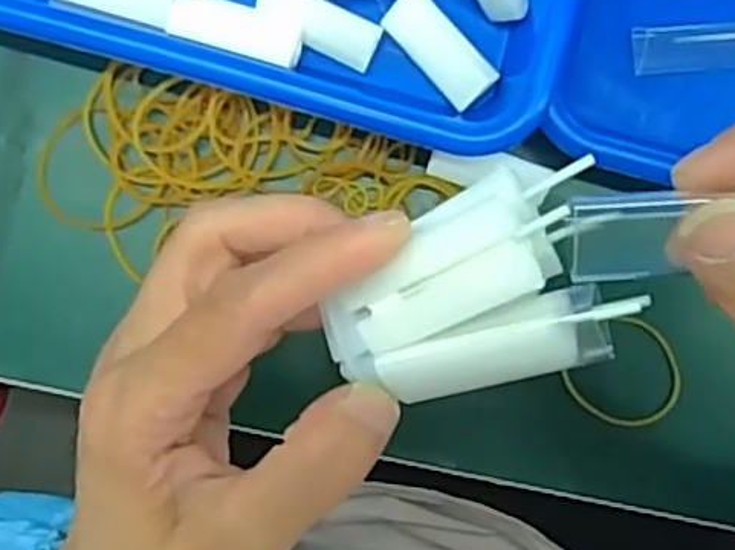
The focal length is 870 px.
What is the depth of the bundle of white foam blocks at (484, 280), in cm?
20.6
